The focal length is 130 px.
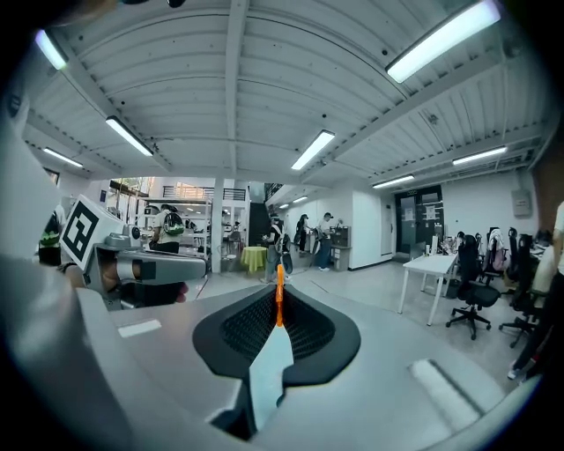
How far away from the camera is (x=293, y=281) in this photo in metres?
2.95

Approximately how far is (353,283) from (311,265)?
1590 millimetres

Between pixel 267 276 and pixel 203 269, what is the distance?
9.392 ft

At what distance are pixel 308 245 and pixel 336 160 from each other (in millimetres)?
3166

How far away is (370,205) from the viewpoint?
3.74 m

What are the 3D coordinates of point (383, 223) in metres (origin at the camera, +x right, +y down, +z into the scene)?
(3.494, 0.056, 3.905)

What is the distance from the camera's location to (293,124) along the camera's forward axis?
1.85m

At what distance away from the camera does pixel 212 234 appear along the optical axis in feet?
11.25

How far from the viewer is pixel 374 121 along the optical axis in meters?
1.47

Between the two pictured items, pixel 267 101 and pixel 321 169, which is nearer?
pixel 267 101

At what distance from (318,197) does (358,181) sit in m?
1.77

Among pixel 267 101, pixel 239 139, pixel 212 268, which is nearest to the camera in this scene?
pixel 267 101

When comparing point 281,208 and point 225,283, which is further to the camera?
point 281,208

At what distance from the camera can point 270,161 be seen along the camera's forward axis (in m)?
3.15

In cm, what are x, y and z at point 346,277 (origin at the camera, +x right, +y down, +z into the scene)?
(163.8, 142.2, 301.4)

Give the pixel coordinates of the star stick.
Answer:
[278, 299]

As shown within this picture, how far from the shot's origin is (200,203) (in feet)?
10.11

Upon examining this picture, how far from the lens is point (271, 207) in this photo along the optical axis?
597.9cm
